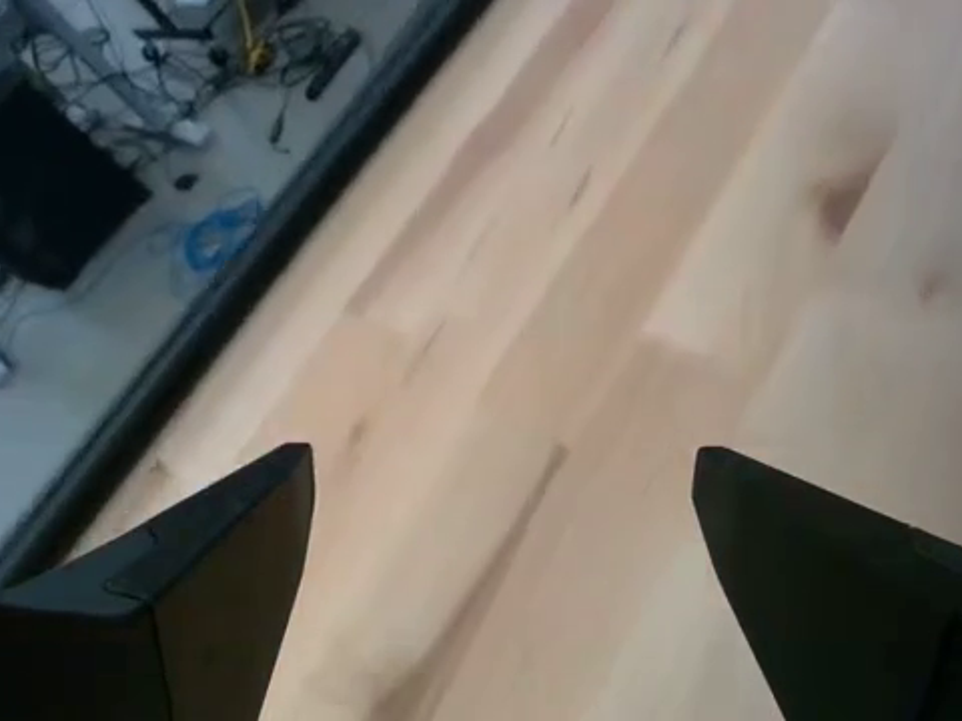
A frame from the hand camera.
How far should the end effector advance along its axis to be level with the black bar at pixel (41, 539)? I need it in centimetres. 13.5
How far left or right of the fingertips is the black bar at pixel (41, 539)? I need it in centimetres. left by 18.6
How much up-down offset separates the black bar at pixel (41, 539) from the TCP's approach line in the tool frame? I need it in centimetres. down by 10.7
